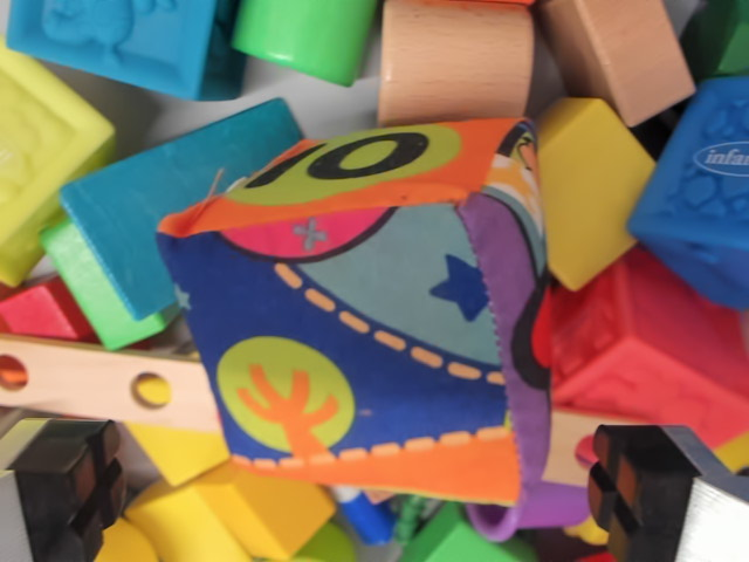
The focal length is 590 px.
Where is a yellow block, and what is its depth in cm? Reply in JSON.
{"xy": [597, 169], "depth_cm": 18.6}
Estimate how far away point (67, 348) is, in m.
0.202
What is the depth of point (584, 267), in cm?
19.5
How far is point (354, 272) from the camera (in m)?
0.122
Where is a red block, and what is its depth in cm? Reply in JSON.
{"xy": [42, 310], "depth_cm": 20.5}
